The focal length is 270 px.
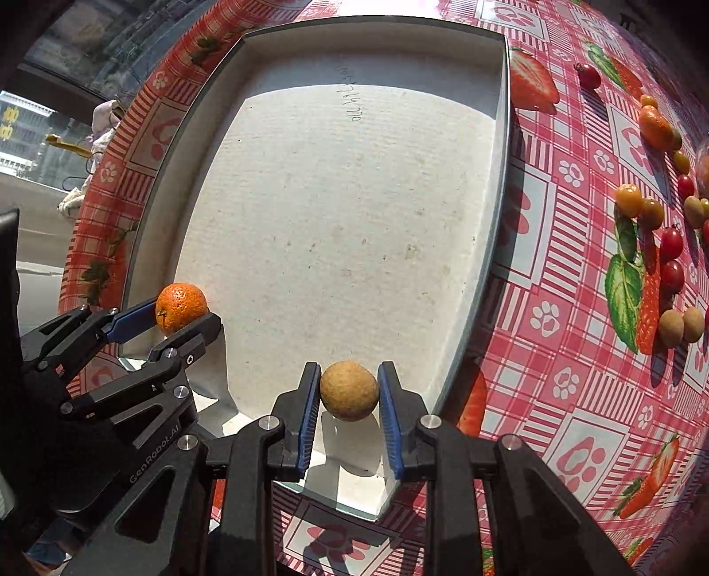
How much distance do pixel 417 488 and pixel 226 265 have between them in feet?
0.60

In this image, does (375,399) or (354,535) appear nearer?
(375,399)

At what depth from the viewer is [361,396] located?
0.352 feet

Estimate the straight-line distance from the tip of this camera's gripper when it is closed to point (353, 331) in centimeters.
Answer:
2.4

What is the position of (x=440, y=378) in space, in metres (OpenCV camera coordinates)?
(0.046, 0.038, 0.127)

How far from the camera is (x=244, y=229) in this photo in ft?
0.52

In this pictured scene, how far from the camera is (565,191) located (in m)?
0.11

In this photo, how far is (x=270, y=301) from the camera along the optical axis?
15.2cm

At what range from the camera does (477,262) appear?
12.2 cm

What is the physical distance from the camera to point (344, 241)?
0.464ft

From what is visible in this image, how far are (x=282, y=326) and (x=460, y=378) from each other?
0.10 metres

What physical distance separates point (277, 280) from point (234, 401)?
3.36 inches

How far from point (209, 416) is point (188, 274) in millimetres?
100

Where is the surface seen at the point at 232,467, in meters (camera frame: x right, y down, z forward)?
(-0.029, 0.041, 0.055)

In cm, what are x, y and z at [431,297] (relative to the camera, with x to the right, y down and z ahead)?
(4.2, -0.3, 13.1)

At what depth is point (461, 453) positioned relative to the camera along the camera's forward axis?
0.193 ft

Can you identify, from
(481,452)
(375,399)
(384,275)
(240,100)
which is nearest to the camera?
(481,452)

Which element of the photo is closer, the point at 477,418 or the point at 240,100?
the point at 477,418

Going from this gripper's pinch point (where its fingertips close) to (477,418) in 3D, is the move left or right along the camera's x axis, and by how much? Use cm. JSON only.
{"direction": "right", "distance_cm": 6.8}

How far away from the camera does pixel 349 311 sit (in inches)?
5.53

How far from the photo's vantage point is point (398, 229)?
13.5cm

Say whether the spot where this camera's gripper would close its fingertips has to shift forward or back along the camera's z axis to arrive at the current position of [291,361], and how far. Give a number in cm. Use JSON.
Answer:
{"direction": "forward", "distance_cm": 1.9}

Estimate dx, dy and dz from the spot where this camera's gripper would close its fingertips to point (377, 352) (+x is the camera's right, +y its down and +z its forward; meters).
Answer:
(0.014, -0.011, 0.008)

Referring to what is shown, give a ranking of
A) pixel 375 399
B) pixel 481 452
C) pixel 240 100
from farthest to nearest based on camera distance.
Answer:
1. pixel 240 100
2. pixel 375 399
3. pixel 481 452

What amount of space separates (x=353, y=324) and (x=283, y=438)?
7.7cm

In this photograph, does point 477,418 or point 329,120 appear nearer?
point 477,418

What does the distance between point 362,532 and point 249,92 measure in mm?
346
